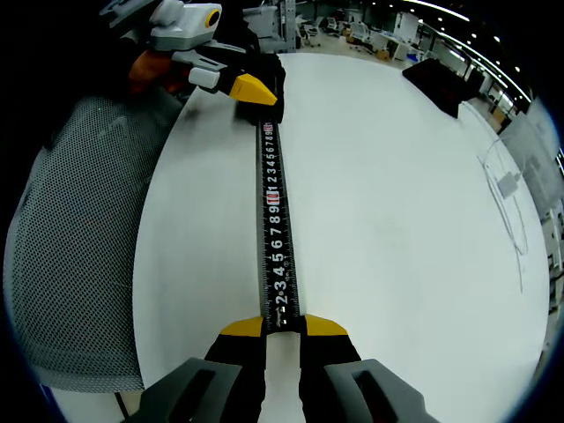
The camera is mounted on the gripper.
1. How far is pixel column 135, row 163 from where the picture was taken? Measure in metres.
In this image, the depth of pixel column 135, row 163 is roughly 0.185 m.
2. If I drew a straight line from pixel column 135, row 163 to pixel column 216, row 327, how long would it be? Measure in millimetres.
Going straight from pixel column 135, row 163 to pixel column 216, row 327 covers 229 mm.
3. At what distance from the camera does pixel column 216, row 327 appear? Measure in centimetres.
Pixel column 216, row 327 is at a depth of 12.4 cm.
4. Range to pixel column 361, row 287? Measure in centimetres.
From where the picture was taken, pixel column 361, row 287 is about 13.2 cm away.
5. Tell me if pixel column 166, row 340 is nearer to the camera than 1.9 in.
Nope
